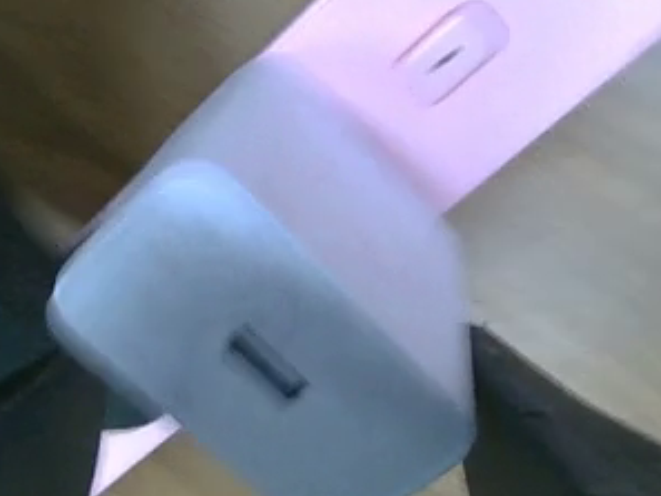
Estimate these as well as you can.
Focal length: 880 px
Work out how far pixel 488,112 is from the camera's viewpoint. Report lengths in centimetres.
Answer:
14.9
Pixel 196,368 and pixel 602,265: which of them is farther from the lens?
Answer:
pixel 602,265
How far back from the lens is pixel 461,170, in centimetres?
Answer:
15.4
